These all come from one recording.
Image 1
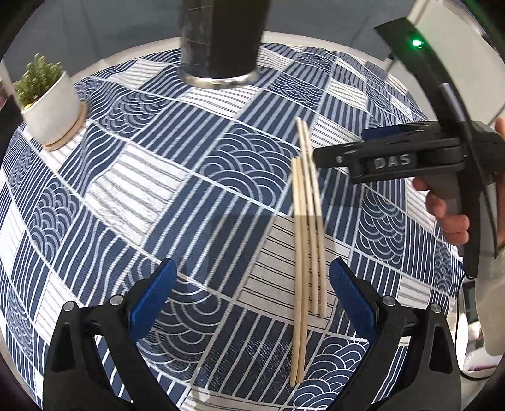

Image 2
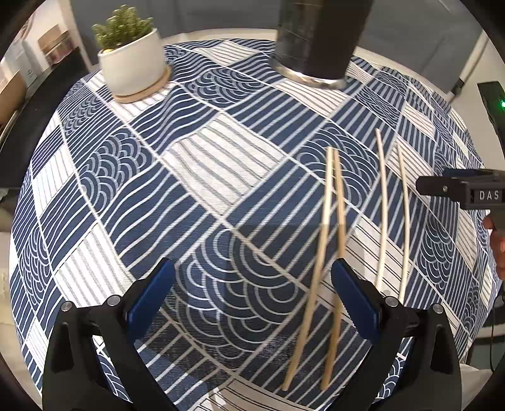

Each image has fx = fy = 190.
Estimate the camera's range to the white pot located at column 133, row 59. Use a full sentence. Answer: The scene depth at the white pot located at column 133, row 59 is 12.4 cm.
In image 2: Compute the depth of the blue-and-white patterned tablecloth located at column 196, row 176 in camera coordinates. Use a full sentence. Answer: The photo places the blue-and-white patterned tablecloth located at column 196, row 176 at a depth of 13.7 cm.
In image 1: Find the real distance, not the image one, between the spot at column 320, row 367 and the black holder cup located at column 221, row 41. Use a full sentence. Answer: distance from the spot at column 320, row 367 to the black holder cup located at column 221, row 41 is roughly 31.3 cm
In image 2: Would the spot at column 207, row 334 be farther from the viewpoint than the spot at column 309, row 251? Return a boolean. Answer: false
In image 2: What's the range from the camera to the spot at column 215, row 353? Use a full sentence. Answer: The range from the camera to the spot at column 215, row 353 is 9.3 cm.
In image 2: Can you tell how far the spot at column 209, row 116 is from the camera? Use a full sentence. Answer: The spot at column 209, row 116 sits 16.2 cm from the camera.
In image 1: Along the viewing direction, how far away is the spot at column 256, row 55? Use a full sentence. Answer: The estimated depth of the spot at column 256, row 55 from the camera is 19.0 cm.
